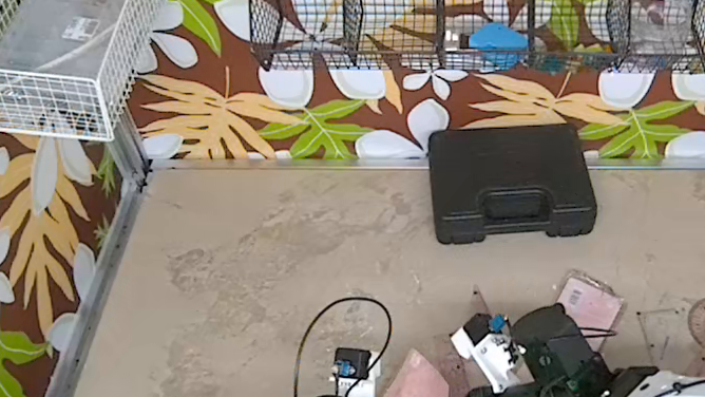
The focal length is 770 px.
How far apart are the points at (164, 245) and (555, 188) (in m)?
0.582
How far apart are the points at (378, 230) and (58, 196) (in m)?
0.439
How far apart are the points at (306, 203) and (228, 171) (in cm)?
16.4
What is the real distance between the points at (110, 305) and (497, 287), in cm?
53.5
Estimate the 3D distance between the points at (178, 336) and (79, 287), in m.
0.197
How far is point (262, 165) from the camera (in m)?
1.272
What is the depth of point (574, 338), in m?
0.749
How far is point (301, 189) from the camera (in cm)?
120.8
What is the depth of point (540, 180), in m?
1.170
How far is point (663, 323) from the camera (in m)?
1.046
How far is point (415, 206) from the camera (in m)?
1.173
